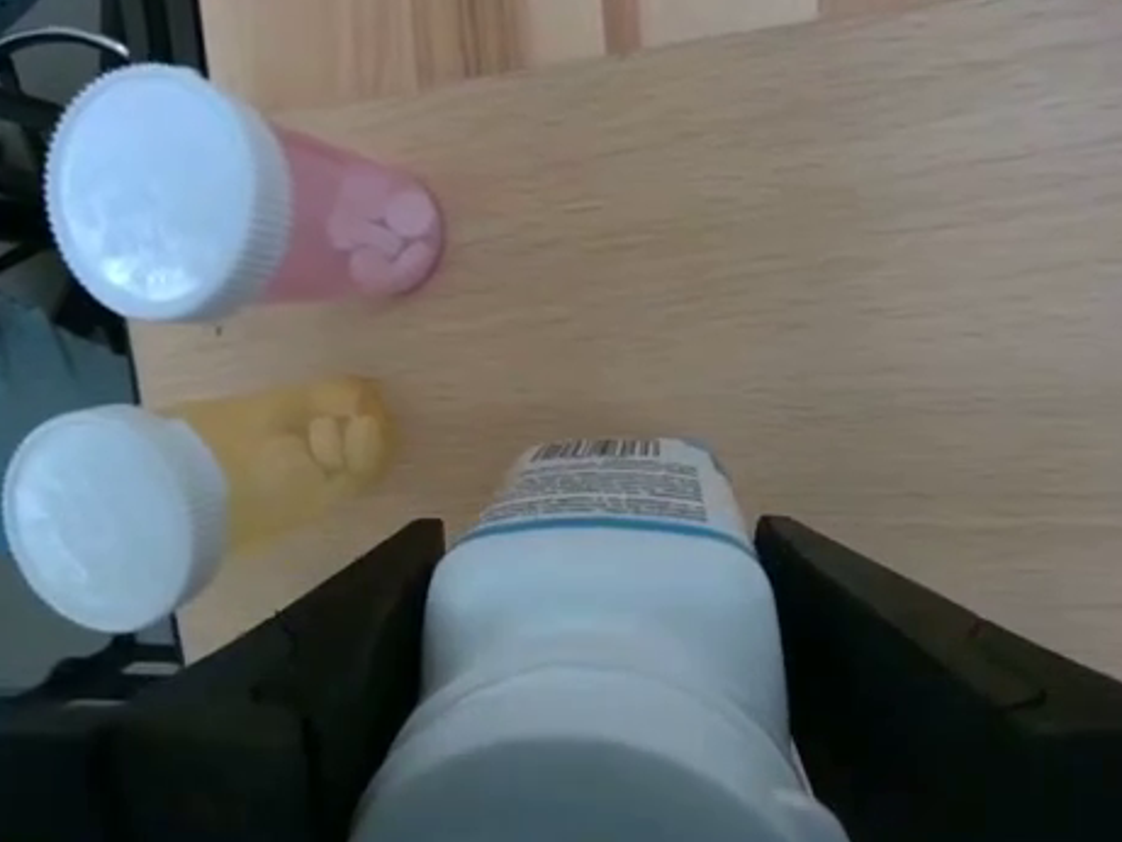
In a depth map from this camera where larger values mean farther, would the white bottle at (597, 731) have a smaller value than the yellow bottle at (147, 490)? yes
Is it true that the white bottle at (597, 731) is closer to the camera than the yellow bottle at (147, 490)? yes
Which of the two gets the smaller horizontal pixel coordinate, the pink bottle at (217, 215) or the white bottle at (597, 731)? the pink bottle
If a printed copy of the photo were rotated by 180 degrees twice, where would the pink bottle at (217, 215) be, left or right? left
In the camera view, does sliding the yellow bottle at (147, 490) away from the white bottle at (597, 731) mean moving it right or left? left
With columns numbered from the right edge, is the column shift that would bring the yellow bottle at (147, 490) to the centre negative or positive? negative
